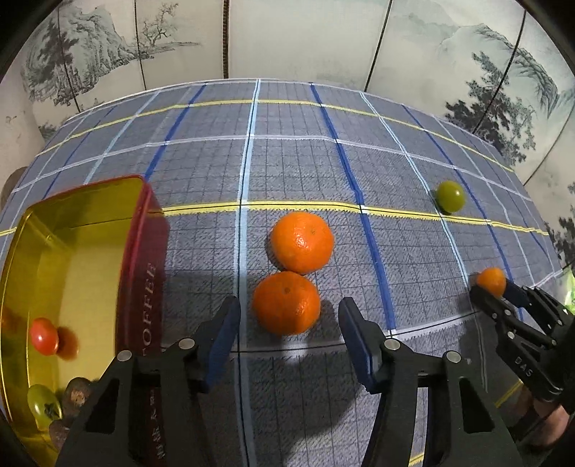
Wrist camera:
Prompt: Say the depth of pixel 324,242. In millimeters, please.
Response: 135 millimeters.

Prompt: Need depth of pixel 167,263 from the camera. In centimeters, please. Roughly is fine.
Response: 14 centimeters.

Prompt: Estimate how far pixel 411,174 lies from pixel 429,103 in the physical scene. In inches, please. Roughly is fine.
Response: 27 inches.

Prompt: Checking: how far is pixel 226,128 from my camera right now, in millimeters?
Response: 238 millimeters.

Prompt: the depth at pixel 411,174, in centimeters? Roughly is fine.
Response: 23 centimeters.

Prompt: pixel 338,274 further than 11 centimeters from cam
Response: Yes.

